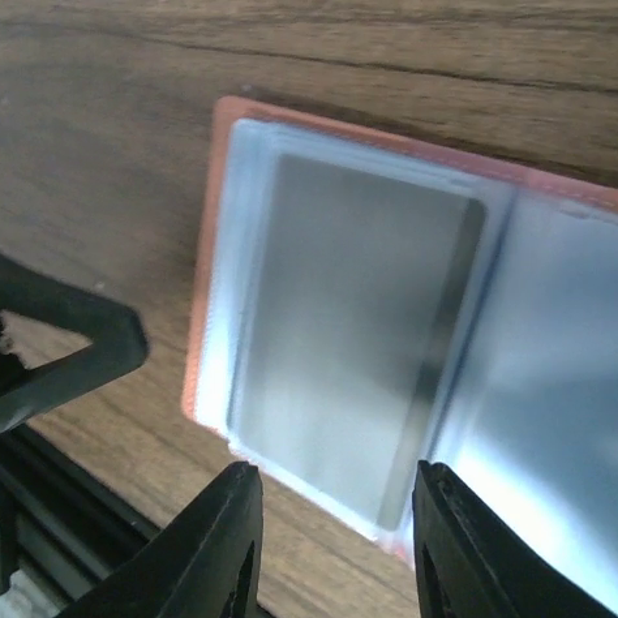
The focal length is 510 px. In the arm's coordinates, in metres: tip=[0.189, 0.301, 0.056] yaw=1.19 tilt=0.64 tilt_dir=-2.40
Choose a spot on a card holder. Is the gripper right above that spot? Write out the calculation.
Card holder: at (408, 300)
Where the gripper would land: (406, 440)
Error right in the image ~ 0.000 m
Error up in the image ~ 0.032 m
Image right, in the arm's axes = (cos(yaw), sin(yaw)) = (cos(1.19), sin(1.19)) = (0.372, 0.928)
Image up, in the arm's axes = (-sin(yaw), cos(yaw)) = (-0.928, 0.372)
Move = error right * image right + error up * image up = 0.000 * (0.372, 0.928) + 0.032 * (-0.928, 0.372) = (-0.030, 0.012) m
Goal = tip + move = (0.189, 0.301) + (-0.030, 0.012) = (0.159, 0.313) m
Length of the move = sqrt((-0.030)**2 + 0.012**2) = 0.032 m
Lined up (within 0.02 m)? 0.032 >= 0.02, so no
